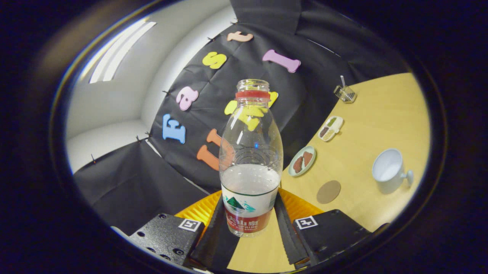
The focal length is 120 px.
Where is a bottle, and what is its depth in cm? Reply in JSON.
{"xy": [249, 160], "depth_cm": 9.0}
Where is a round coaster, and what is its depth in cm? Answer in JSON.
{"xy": [328, 191], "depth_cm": 32.8}
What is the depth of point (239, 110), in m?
0.096
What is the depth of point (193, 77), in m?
0.962
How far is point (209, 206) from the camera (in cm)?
9.9
